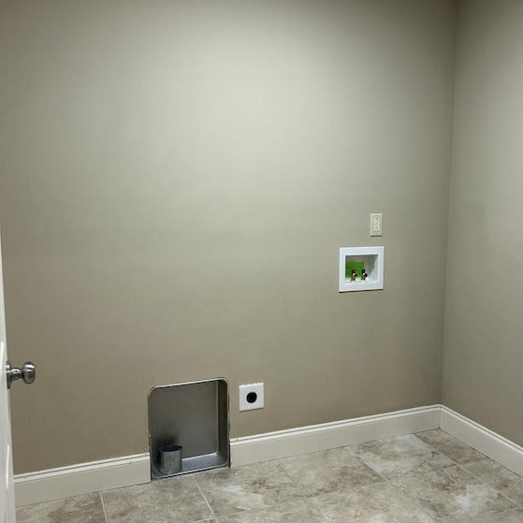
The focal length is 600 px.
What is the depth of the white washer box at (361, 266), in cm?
303.5
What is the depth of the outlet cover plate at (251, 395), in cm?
286.7
